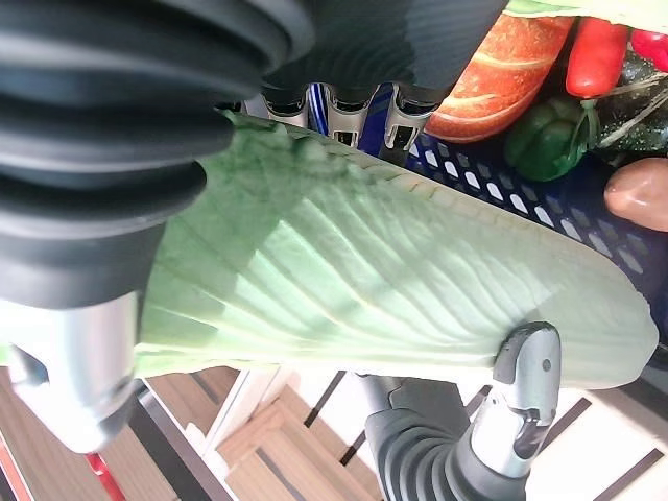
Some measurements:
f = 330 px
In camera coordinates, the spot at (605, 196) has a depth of 362 millimetres.
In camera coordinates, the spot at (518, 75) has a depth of 294 millimetres.
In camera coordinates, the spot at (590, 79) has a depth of 307 millimetres.
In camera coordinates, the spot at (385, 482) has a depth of 158 millimetres.
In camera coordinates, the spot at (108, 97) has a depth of 44 millimetres.
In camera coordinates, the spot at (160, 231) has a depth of 64 millimetres.
